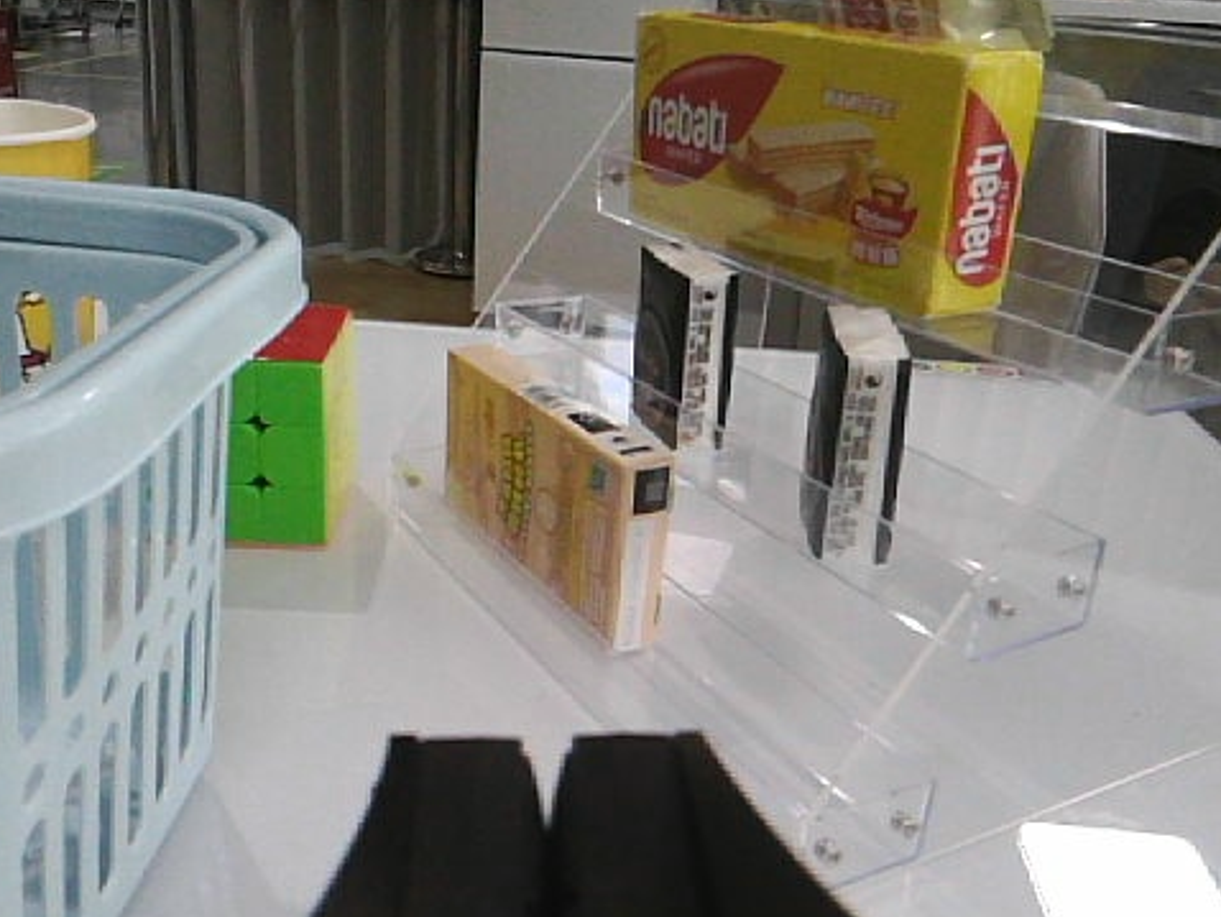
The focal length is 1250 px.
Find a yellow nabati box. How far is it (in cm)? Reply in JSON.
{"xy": [846, 159], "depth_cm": 46.4}
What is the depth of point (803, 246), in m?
0.49
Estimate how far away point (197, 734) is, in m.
0.40
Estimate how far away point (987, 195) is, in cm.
43.5
